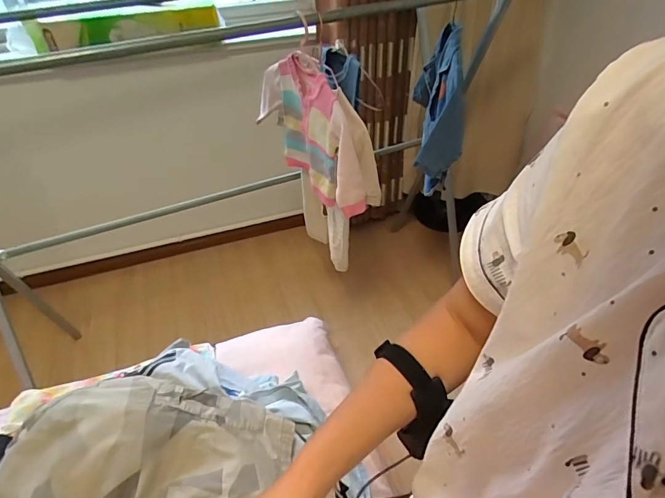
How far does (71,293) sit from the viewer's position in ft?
5.686

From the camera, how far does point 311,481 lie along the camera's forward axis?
34.6cm

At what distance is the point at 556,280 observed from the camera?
0.957ft

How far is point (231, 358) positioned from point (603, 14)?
5.507 ft

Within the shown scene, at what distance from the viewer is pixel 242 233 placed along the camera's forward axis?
7.274 ft

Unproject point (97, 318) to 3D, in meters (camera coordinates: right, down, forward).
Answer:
(-0.994, 0.296, 1.767)

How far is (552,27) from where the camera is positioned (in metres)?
1.491

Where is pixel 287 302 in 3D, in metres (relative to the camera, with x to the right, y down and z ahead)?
(-0.215, 0.256, 2.010)

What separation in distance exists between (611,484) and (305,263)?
190.2cm

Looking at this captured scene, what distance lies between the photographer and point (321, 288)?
6.658ft

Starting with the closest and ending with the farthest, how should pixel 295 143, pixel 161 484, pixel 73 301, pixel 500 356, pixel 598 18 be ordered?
1. pixel 500 356
2. pixel 161 484
3. pixel 295 143
4. pixel 598 18
5. pixel 73 301

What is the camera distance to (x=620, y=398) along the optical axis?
0.759 ft

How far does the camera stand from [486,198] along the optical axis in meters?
2.040

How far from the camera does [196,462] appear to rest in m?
0.645

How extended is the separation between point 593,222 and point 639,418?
4.56 inches

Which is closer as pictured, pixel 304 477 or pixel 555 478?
pixel 555 478

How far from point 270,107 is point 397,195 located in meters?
1.172

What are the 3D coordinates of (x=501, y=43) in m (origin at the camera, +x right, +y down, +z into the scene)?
(0.630, -0.767, 1.556)

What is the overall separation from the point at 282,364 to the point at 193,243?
4.171 feet

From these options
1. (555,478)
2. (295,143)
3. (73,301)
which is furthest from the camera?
(73,301)

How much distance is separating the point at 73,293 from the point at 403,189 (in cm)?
155.9

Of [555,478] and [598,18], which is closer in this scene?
[555,478]

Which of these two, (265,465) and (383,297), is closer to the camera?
(265,465)
